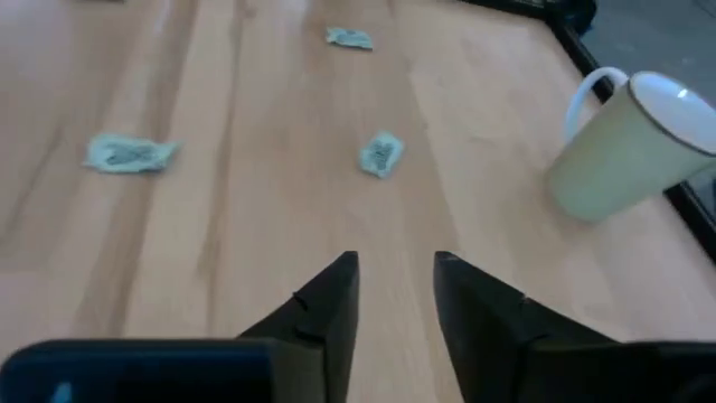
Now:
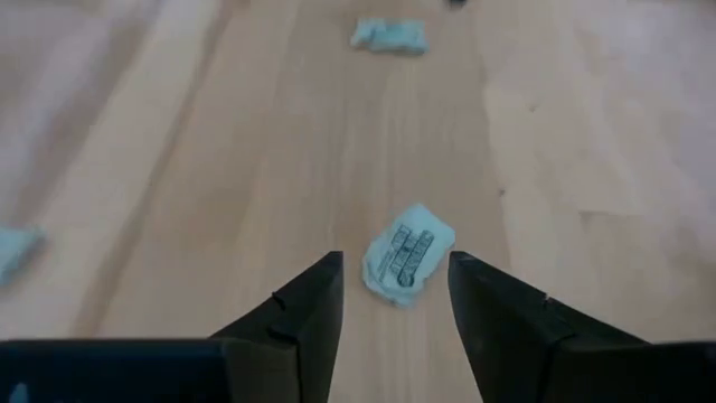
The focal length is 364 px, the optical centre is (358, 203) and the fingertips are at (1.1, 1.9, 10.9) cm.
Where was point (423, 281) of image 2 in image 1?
[390, 167]
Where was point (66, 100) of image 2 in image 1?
[154, 67]
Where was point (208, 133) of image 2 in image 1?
[253, 93]
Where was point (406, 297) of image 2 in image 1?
[384, 174]
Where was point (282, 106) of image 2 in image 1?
[293, 78]
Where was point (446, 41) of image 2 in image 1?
[385, 45]
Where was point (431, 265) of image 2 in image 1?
[393, 160]
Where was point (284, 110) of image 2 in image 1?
[295, 80]
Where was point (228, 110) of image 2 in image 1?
[261, 80]
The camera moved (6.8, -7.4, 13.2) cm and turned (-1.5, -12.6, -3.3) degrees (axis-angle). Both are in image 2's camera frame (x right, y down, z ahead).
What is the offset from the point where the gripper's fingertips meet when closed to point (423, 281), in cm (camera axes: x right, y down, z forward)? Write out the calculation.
In image 1: (390, 167)
Lens distortion: small
Corrected for the turn = (390, 167) rotated by (1.5, 12.6, 3.3) degrees = (476, 160)
Disparity in y = 160 - 281 = -121 px
Pixels from centre = 160 - 203 = -43 px
Depth = (focal length * move down - pixels from centre * move ahead) / disparity = (364 * (-7.4) - (-43) * 13.2) / (-121) = (-2693.6 - (-567.6)) / (-121) = -2126 / (-121) = 17.6 cm
Right of the camera = (x - centre x) * depth / focal length = (423 - 358) * 17.6 / 364 = 3.1 cm
Down from the camera = (y - centre y) * depth / focal length = (281 - 203) * 17.6 / 364 = 3.8 cm
From the fingertips = (right, down, depth) - fingertips = (3.1, 3.8, 17.6) - (1.1, 1.9, 10.9) = (2.0, 1.9, 6.7) cm
Between the fingers? no
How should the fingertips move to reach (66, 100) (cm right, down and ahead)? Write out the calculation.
In image 1: (154, 67)
Lens distortion: small
Corrected for the turn = (154, 67) rotated by (1.5, 12.6, 3.3) degrees = (255, 60)
Disparity in x = 255 - 66 = 189 px
Pixels from centre = 255 - 358 = -103 px
Depth = (focal length * move right - pixels from centre * move ahead) / disparity = (364 * 6.8 - (-103) * 13.2) / 189 = (2475.2 - (-1359.6)) / 189 = 3834.8 / 189 = 20.3 cm
Right of the camera ≈ -16.5 cm
Down from the camera ≈ -5.8 cm
From the fingertips = (right, down, depth) - fingertips = (-16.5, -5.8, 20.3) - (1.1, 1.9, 10.9) = (-17.6, -7.7, 9.4) cm
Between the fingers? no
